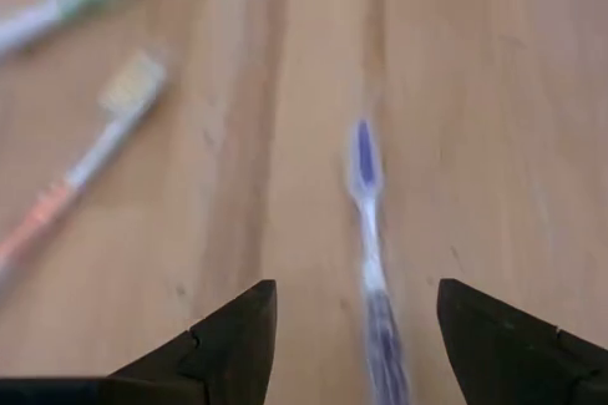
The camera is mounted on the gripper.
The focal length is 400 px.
To pan the camera from the orange-and-white toothbrush seen at x=35, y=217 toward the blue-purple toothbrush seen at x=368, y=237, which way should it not turn, left or right? left
Seen from the camera, which direction should I sweep my arm to get from the blue-purple toothbrush seen at x=368, y=237 over to the orange-and-white toothbrush seen at x=35, y=217: right or left? left
